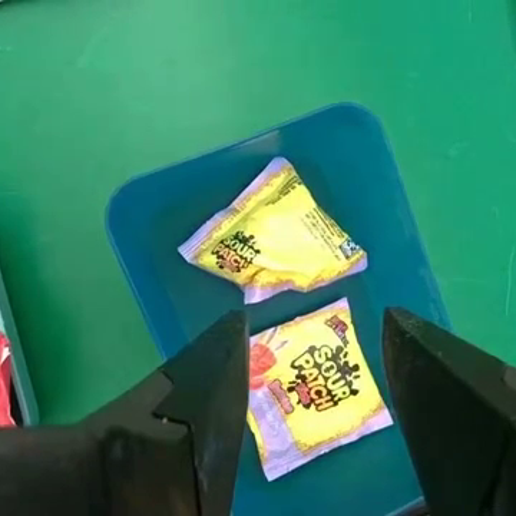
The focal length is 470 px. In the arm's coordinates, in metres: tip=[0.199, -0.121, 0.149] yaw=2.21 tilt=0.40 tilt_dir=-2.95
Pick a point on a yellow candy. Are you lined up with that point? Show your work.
Yellow candy: at (271, 244)
Where the gripper would land: (240, 293)
Gap right in the image ~ 0.015 m
Gap up in the image ~ 0.025 m
Image right, in the arm's axes = (cos(yaw), sin(yaw)) = (cos(2.21), sin(2.21)) = (-0.597, 0.803)
Image up, in the arm's axes = (-sin(yaw), cos(yaw)) = (-0.803, -0.597)
Move = gap right * image right + gap up * image up = 0.015 * (-0.597, 0.803) + 0.025 * (-0.803, -0.597) = (-0.029, -0.003) m
New position = tip + move = (0.199, -0.121) + (-0.029, -0.003) = (0.170, -0.124) m
Length of the move = sqrt((-0.029)**2 + (-0.003)**2) = 0.029 m
Lined up (within 0.02 m)? 0.029 >= 0.02, so no
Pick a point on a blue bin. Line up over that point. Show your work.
Blue bin: at (357, 480)
Where the gripper would land: (240, 293)
Gap right in the image ~ 0.075 m
Gap up in the image ~ -0.115 m
Image right, in the arm's axes = (cos(yaw), sin(yaw)) = (cos(2.21), sin(2.21)) = (-0.597, 0.803)
Image up, in the arm's axes = (-sin(yaw), cos(yaw)) = (-0.803, -0.597)
Move = gap right * image right + gap up * image up = 0.075 * (-0.597, 0.803) + (-0.115) * (-0.803, -0.597) = (0.048, 0.129) m
New position = tip + move = (0.199, -0.121) + (0.048, 0.129) = (0.247, 0.008) m
Length of the move = sqrt(0.048**2 + 0.129**2) = 0.138 m
Already lined up (within 0.02 m)? 0.138 >= 0.02, so no
